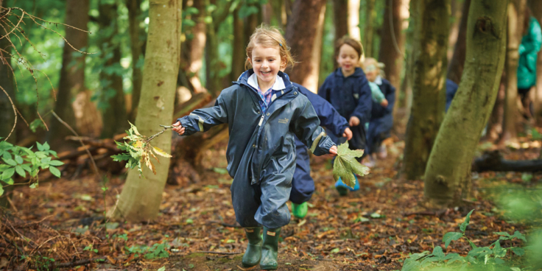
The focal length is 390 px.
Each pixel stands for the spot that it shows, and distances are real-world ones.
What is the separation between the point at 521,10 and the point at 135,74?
8.00m

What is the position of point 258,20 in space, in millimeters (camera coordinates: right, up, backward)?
(-404, 3835, -12852)

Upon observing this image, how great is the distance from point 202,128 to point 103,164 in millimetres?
5617

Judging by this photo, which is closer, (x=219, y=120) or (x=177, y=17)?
(x=219, y=120)

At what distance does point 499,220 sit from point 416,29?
9.93 ft

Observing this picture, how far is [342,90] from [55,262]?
418 cm

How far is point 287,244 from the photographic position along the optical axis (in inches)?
157

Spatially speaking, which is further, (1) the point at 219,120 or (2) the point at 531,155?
(2) the point at 531,155

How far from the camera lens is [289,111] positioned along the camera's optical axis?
3104 millimetres

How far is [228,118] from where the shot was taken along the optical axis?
314 cm

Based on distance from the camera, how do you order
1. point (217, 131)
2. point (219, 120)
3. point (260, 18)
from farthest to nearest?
point (260, 18), point (217, 131), point (219, 120)

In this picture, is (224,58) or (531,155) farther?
(224,58)

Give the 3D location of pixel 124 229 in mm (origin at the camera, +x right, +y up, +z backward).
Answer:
(-1627, -1045, -4297)

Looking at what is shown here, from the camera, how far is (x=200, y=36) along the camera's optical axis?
941 centimetres

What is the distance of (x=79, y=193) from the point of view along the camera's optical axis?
21.8ft

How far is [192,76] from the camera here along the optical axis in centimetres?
867

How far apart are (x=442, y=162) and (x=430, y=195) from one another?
46 centimetres

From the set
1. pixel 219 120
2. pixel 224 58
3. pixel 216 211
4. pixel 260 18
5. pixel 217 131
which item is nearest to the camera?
pixel 219 120

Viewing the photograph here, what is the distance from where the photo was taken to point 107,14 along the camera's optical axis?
11.2 meters

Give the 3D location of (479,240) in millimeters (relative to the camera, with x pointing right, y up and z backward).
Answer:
(1939, -974, -3586)

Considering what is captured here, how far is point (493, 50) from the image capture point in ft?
13.5

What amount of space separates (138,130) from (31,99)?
1718 cm

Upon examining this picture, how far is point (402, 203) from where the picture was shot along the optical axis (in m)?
5.09
